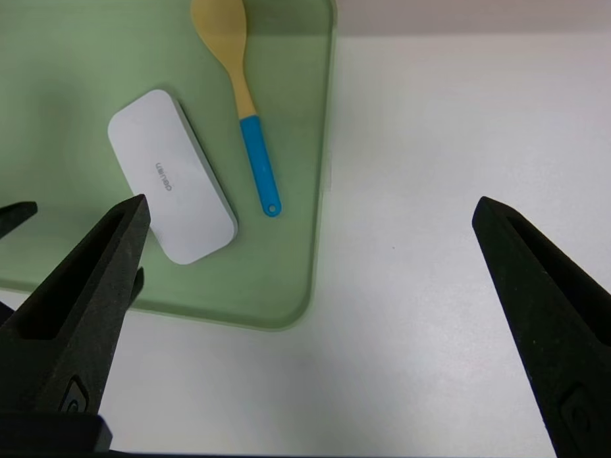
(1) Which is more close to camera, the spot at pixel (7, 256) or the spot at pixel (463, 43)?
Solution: the spot at pixel (463, 43)
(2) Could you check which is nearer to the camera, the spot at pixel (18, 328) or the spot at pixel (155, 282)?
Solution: the spot at pixel (18, 328)
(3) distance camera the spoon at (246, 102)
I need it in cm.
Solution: 32.2 cm
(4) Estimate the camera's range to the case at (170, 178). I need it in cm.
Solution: 31.3 cm
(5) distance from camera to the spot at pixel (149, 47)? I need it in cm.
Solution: 34.0 cm
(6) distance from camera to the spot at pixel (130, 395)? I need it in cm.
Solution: 37.3 cm
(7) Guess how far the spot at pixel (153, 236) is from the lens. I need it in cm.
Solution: 35.4 cm
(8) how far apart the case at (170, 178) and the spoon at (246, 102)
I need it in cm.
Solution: 8.2 cm
